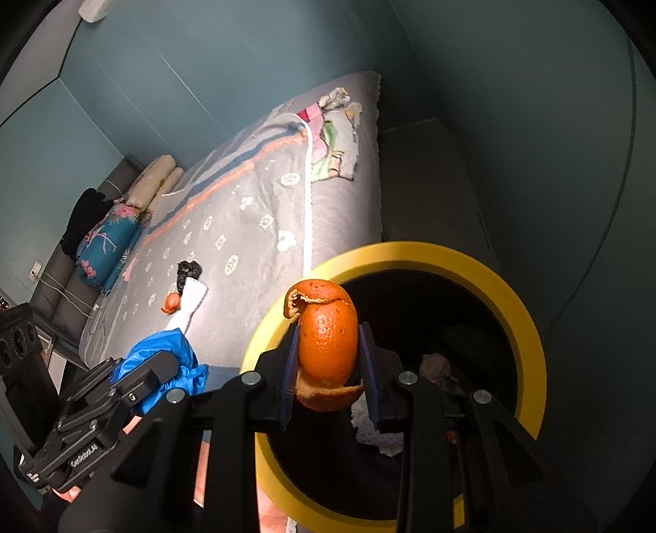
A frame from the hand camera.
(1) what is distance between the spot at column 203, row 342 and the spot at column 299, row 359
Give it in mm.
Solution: 387 millimeters
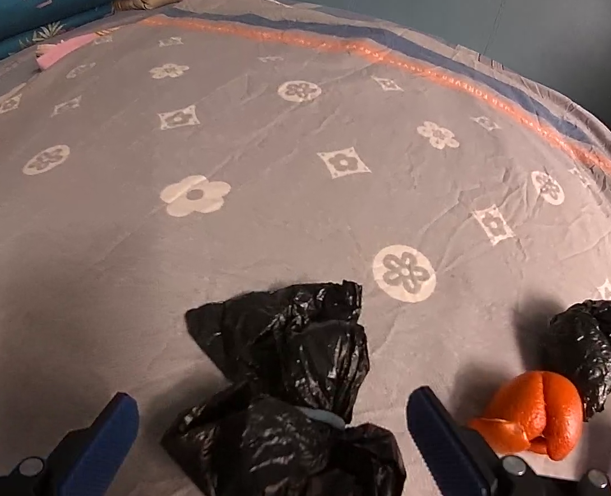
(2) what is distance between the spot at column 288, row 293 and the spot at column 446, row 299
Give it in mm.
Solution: 102 millimeters
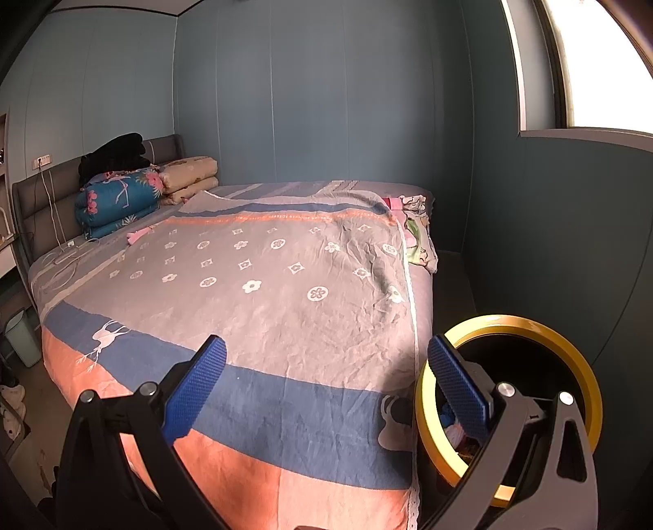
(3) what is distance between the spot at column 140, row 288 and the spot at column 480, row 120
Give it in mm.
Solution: 1799 millimeters
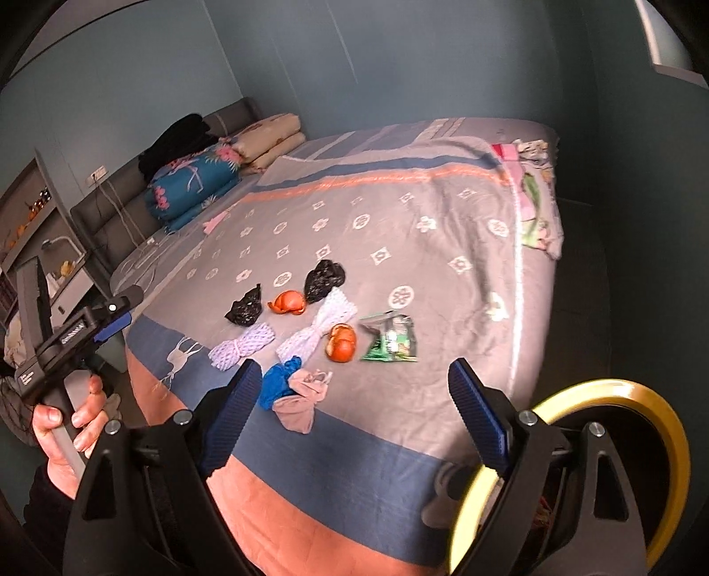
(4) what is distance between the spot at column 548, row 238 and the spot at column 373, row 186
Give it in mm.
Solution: 493 millimeters
